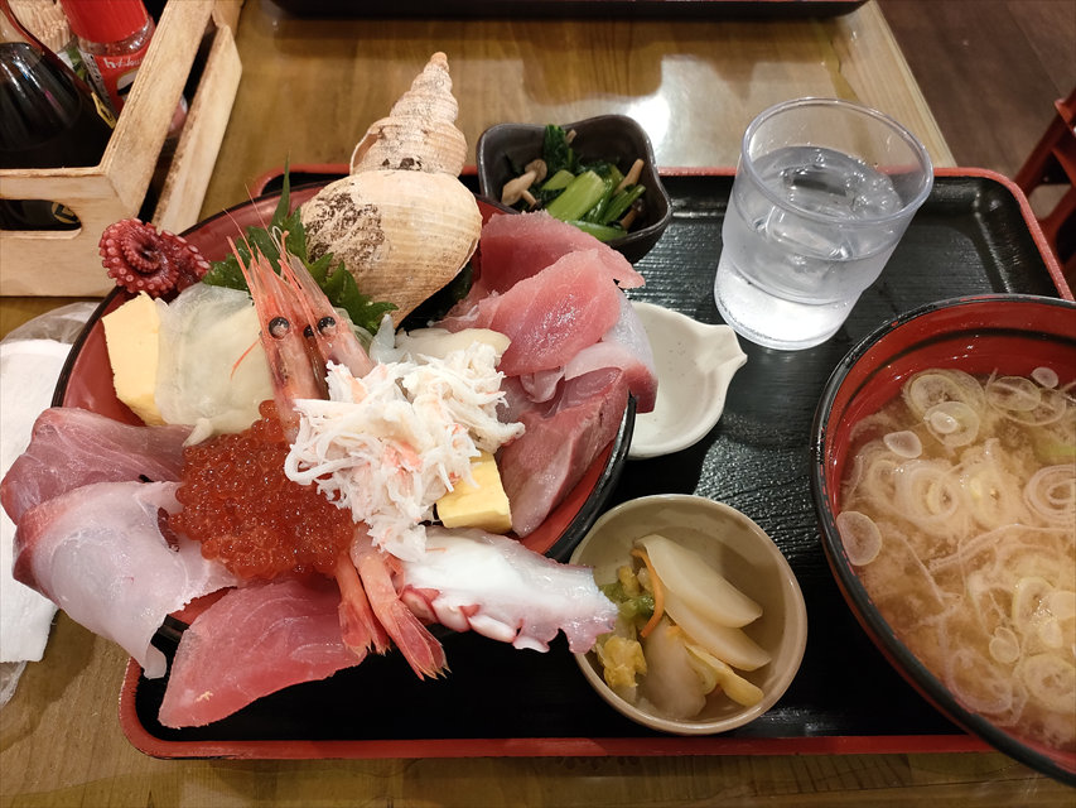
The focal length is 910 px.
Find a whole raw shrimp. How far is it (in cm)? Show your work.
Pixel: (302, 378)
Opposite edges: (283, 234), (419, 673)
Apparent span = √((419 - 283)² + (673 - 234)²) = 460 px
Actual span ≈ 14.9 cm
Depth = focal length × actual span / apparent span = 910 × 14.9 / 460 = 29.5 cm
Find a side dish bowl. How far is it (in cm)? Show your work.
Pixel: (736, 567)
Opposite edges: (645, 496), (773, 703)
Apparent span = √((773 - 645)² + (703 - 496)²) = 243 px
Actual span ≈ 8.5 cm
Depth = focal length × actual span / apparent span = 910 × 8.5 / 243 = 31.8 cm
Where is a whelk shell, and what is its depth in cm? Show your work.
Pixel: (403, 200)
Opposite edges: (375, 298), (443, 53)
Apparent span = √((443 - 375)² + (298 - 53)²) = 254 px
Actual span ≈ 9.3 cm
Depth = focal length × actual span / apparent span = 910 × 9.3 / 254 = 33.3 cm
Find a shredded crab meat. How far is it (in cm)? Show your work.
Pixel: (399, 439)
Opposite edges: (321, 490), (500, 374)
Apparent span = √((500 - 321)² + (490 - 374)²) = 213 px
Actual span ≈ 6.5 cm
Depth = focal length × actual span / apparent span = 910 × 6.5 / 213 = 27.8 cm
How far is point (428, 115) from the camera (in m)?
0.378
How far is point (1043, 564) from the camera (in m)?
0.283
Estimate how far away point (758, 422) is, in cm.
37.8
